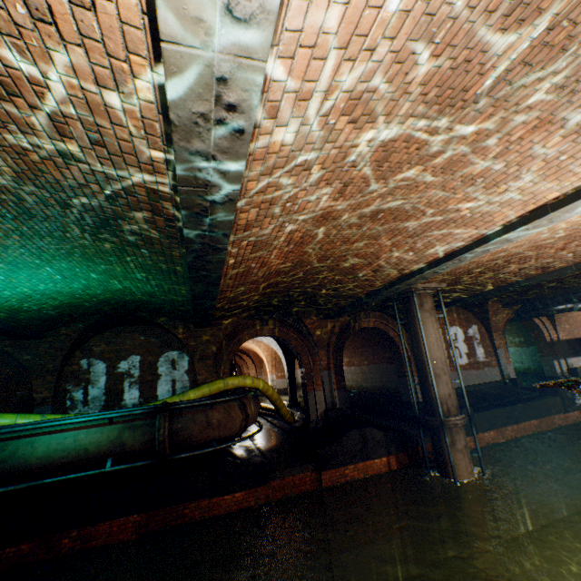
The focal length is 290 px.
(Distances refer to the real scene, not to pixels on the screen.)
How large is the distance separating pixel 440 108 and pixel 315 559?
1155cm

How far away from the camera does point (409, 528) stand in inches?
378

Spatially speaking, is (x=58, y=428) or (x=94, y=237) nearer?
(x=94, y=237)

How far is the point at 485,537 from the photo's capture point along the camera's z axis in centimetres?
820

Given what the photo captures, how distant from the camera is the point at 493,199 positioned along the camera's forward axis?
421 centimetres

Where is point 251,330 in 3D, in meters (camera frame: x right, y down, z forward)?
(-1.62, 1.69, 12.17)

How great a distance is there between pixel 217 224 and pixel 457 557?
1158cm

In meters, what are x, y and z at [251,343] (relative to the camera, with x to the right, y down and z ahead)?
(-2.86, 3.85, 21.06)

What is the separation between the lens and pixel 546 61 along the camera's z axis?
238cm

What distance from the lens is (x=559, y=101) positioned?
277 cm

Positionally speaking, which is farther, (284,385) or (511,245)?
(284,385)

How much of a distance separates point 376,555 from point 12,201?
40.7 ft

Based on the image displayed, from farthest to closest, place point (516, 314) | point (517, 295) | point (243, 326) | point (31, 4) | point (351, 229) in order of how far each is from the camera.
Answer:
point (516, 314), point (517, 295), point (243, 326), point (351, 229), point (31, 4)

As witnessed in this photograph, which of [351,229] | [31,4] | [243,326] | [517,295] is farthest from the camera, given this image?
[517,295]

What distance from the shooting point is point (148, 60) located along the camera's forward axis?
174 centimetres

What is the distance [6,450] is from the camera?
19.3 feet

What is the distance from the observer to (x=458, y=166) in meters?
3.62

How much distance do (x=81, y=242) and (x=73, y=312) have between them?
4.87 metres

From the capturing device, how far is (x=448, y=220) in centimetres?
480

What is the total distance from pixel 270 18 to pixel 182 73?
1.87ft

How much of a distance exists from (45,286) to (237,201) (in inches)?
216

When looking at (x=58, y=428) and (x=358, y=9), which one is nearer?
(x=358, y=9)

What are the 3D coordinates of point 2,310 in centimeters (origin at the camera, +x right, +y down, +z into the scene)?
(-648, 46, 654)
